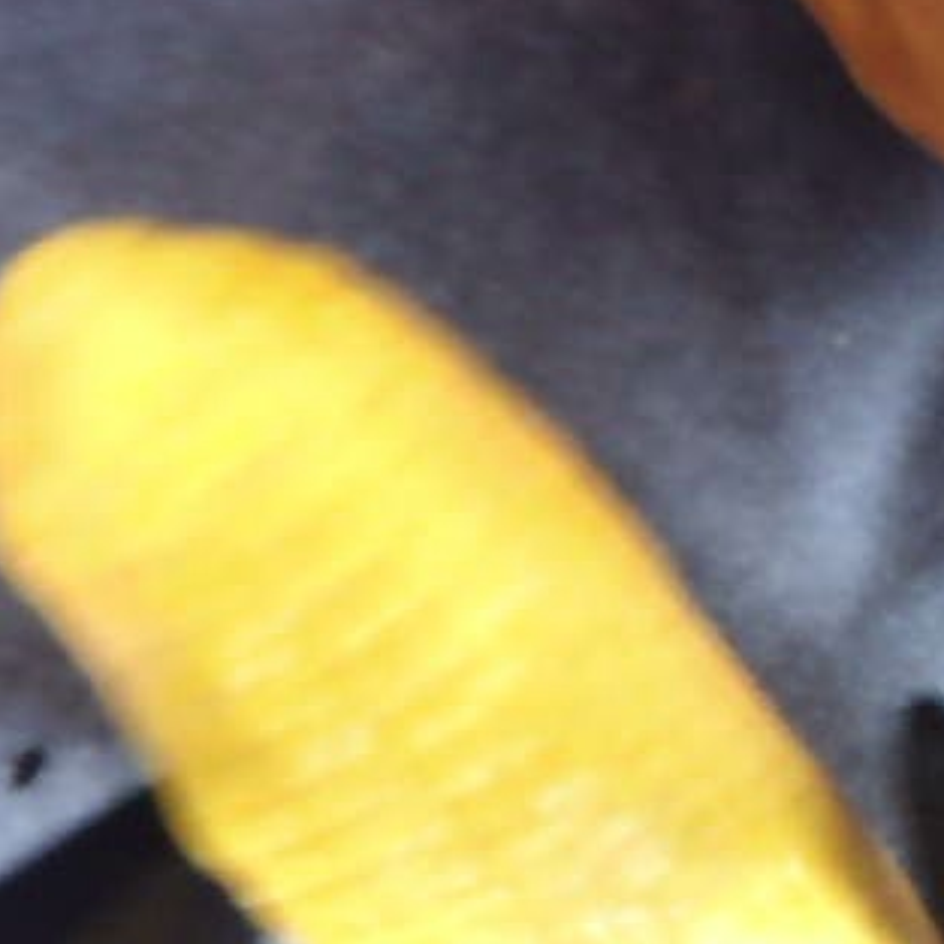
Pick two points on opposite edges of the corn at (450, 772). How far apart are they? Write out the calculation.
True size ≈ 4.4 cm
Opposite edges: (254, 921), (685, 596)
Apparent size = √((685 − 254)² + (921 − 596)²) = 540 px
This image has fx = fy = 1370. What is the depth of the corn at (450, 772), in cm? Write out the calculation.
Depth = focal length × true size / apparent size = 1370 × 4.4 / 540 = 11.2 cm
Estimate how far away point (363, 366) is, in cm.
10.3
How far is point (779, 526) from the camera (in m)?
0.14
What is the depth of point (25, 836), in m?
0.13
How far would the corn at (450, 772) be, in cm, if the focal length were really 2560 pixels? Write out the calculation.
Depth = focal length × true size / apparent size = 2560 × 4.4 / 540 = 20.9 cm
